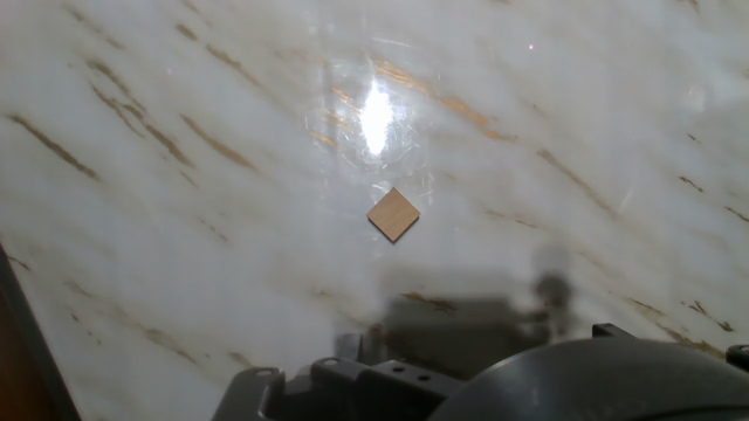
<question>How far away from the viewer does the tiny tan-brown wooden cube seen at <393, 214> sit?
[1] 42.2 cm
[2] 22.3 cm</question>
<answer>[1]</answer>
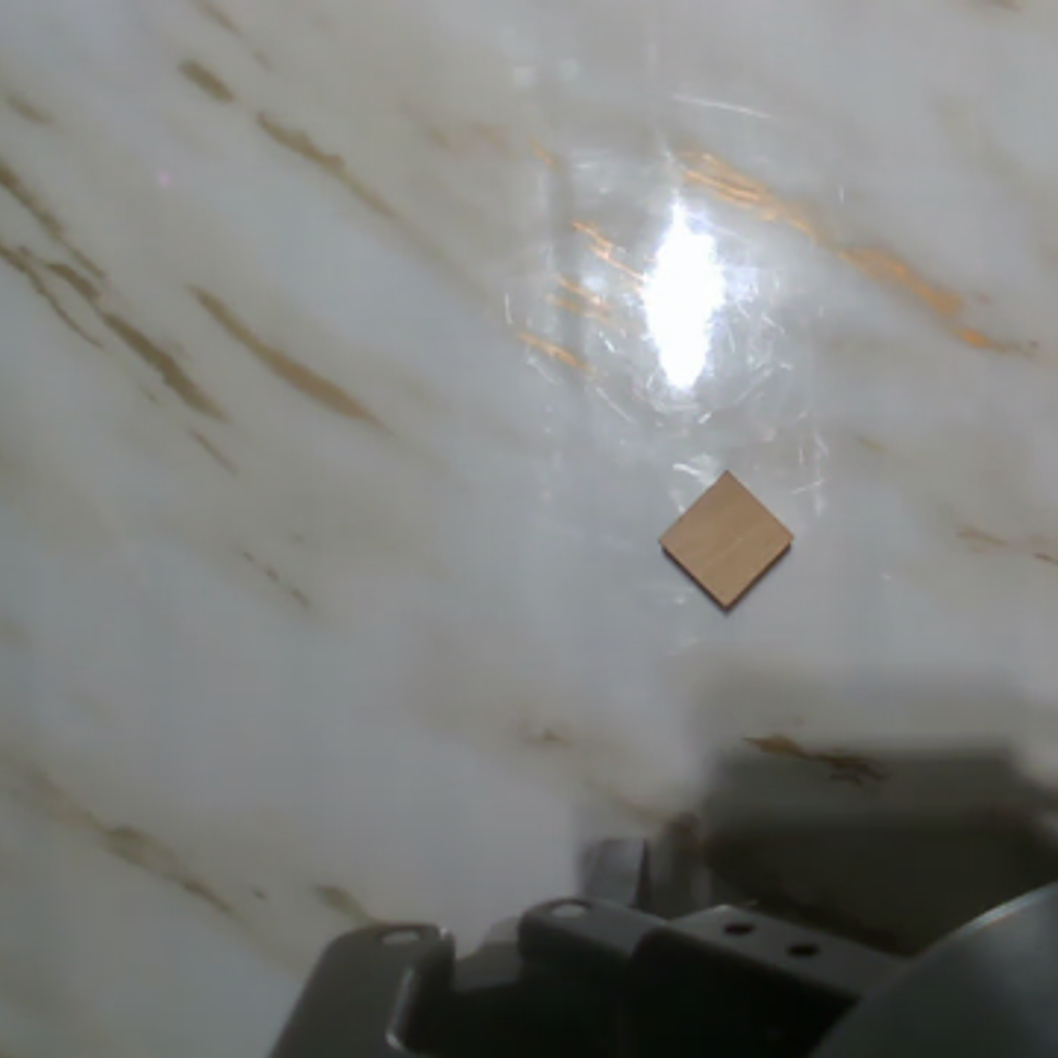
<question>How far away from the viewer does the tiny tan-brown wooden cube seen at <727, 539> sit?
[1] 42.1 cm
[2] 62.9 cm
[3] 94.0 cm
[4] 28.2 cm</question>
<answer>[1]</answer>
